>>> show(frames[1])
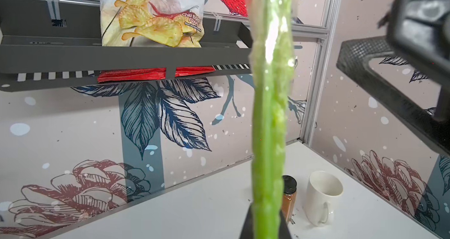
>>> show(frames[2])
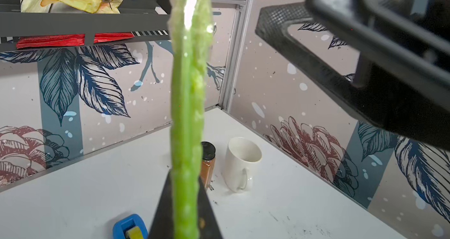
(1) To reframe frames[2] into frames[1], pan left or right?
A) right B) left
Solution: B)
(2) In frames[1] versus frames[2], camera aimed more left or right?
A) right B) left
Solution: B)
